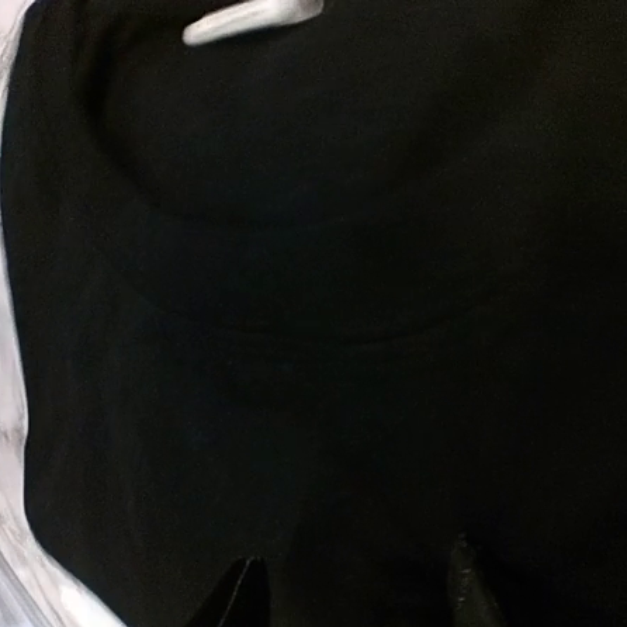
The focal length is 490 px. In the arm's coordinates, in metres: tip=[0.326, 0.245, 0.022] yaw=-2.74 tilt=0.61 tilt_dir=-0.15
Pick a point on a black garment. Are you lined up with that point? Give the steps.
Black garment: pixel (383, 277)
Going straight down, the gripper lands at: (382, 551)
Error right in the image ≈ -0.001 m
Error up in the image ≈ 0.062 m
Image right, in the arm's axes = (cos(yaw), sin(yaw)) = (cos(-2.74), sin(-2.74)) = (-0.920, -0.391)
Image up, in the arm's axes = (-sin(yaw), cos(yaw)) = (0.391, -0.920)
Move = error right × image right + error up × image up = -0.001 × (-0.920, -0.391) + 0.062 × (0.391, -0.920) = (0.025, -0.057) m
Target = tip + move = (0.326, 0.245) + (0.025, -0.057) = (0.351, 0.188) m
Distance to move = √(0.025² + (-0.057)²) = 0.062 m
Lined up (within 0.02 m)? 0.062 ≥ 0.02, so no
